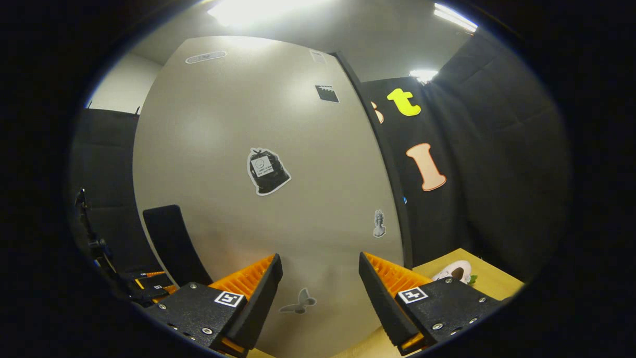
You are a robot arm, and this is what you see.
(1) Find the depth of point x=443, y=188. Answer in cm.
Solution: Roughly 72 cm from the viewpoint.
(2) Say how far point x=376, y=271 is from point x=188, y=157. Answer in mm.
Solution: Straight line: 187 mm.
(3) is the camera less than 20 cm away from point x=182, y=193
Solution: Yes.
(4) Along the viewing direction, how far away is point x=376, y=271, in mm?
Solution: About 103 mm from the camera.
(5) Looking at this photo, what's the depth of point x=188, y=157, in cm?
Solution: About 11 cm from the camera.
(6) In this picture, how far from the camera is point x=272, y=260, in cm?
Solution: Roughly 12 cm.
